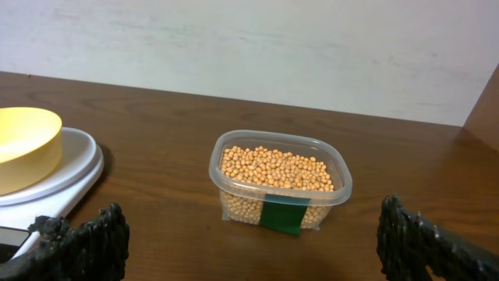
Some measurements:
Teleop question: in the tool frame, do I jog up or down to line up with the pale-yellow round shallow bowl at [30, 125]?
down
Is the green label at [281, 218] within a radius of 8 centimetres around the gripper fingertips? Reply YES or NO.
NO
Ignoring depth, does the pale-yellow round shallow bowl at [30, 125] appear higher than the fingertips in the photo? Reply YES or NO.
YES
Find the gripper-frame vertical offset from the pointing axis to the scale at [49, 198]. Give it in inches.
3.8 down
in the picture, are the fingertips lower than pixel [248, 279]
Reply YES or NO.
NO
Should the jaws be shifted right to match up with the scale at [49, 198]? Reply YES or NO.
NO
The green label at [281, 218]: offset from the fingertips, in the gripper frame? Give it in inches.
1.5 to the right; 4.9 down; 5.8 forward
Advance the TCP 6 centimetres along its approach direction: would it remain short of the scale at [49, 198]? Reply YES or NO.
YES
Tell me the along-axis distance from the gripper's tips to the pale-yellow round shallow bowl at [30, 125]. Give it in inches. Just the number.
8.1
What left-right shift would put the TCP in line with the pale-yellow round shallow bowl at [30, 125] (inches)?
10.3 to the left
